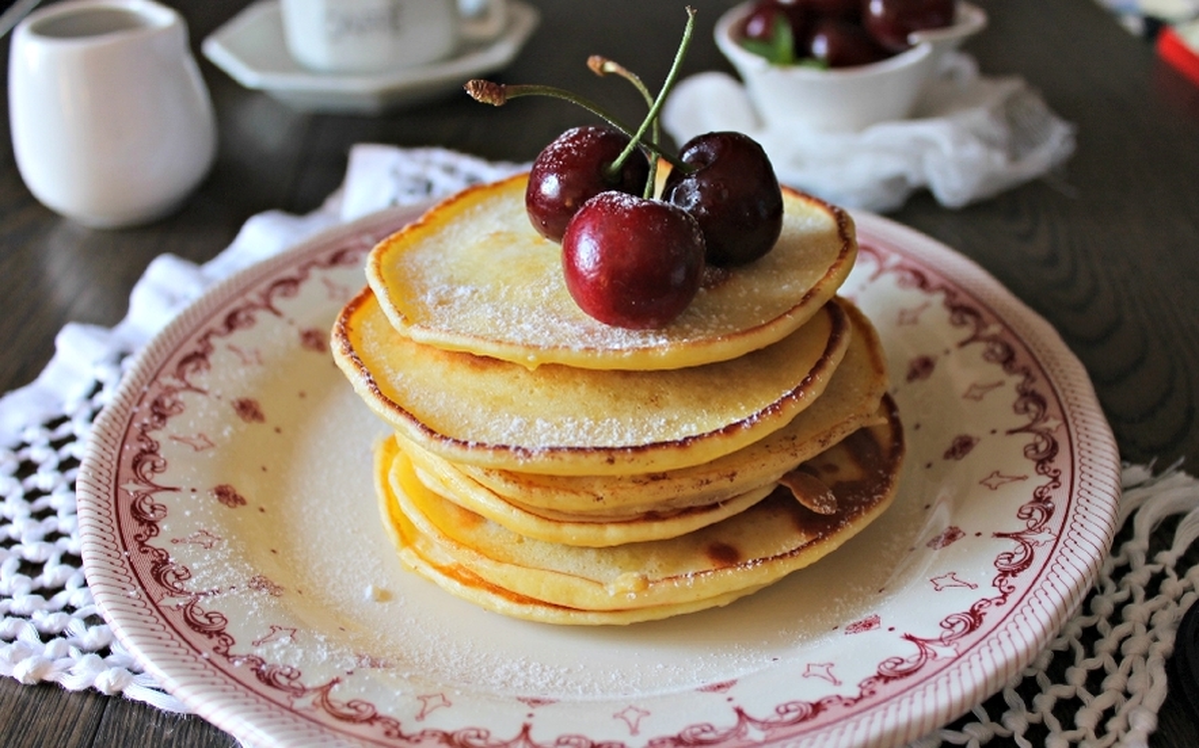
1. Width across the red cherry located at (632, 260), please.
about 0.027 meters
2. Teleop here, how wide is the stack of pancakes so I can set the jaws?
about 0.107 meters
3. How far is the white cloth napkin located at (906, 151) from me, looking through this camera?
about 0.483 meters
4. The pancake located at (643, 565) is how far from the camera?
about 0.315 meters
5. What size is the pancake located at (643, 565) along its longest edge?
about 0.093 meters
